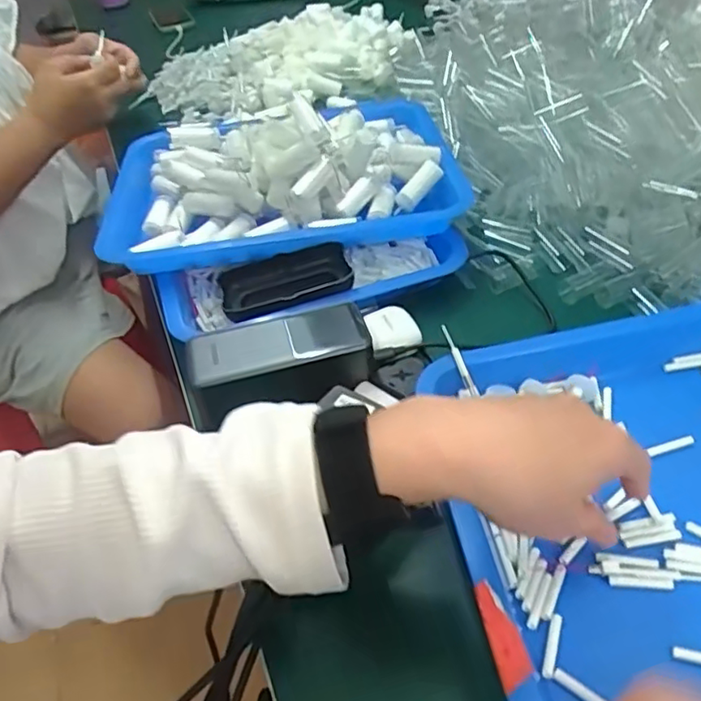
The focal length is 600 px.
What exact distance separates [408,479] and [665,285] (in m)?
0.356

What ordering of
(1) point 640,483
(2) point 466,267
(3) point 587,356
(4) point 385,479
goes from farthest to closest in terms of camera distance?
(2) point 466,267 > (3) point 587,356 > (1) point 640,483 > (4) point 385,479

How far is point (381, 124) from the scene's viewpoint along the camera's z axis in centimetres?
67.2

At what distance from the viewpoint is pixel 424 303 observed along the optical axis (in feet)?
1.695

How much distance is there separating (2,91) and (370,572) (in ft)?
2.412

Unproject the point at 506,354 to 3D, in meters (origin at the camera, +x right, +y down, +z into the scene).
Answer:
(0.112, 0.003, 0.433)

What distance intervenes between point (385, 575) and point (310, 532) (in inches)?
4.91

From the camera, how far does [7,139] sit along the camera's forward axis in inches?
27.29

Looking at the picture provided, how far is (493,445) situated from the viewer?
0.814 feet

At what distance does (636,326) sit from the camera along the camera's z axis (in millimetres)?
425

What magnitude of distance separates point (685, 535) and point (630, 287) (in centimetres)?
23.5

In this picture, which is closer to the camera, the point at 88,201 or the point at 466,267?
the point at 466,267

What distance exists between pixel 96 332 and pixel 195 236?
1.241ft

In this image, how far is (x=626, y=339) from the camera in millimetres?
426

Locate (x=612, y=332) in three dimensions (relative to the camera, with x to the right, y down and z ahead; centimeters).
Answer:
(18.5, -1.3, 42.6)

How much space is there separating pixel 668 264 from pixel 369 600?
36.0 cm

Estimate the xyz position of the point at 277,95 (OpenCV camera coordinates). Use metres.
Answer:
(-0.102, -0.358, 0.842)

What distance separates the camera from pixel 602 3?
34.58 inches

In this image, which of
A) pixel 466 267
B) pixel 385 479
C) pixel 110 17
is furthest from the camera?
pixel 110 17

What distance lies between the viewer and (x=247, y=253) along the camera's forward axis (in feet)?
1.703

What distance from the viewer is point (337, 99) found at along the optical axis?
0.824 meters

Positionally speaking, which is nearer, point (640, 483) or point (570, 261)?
point (640, 483)

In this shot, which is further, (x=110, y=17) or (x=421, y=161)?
(x=110, y=17)
